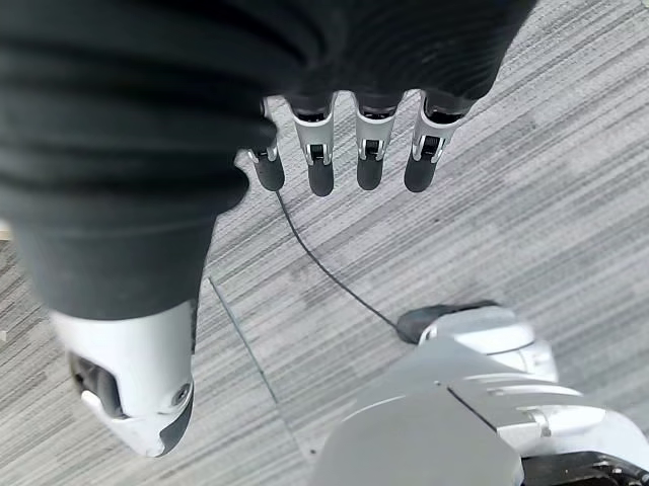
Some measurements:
### How far away from the viewer does point column 482, row 406 sit?
7.7 inches.

### How far away from the viewer does point column 15, row 451 sit?
34.0 inches.

### How far away from the viewer does point column 586, row 424 sit?
6.9 inches.

### How far away from the viewer does point column 363, row 211 sit?
23.7 inches.

### How far away from the viewer does point column 39, row 384 sit?
32.9 inches.

### How far away from the viewer does point column 457, row 459 sit?
6.2 inches.

### Give the depth of point column 430, row 417 relative to the camera.
7.7 inches.

### Could you tell me how far apart point column 457, row 459 and point column 482, row 406 really are?
2.0 inches.

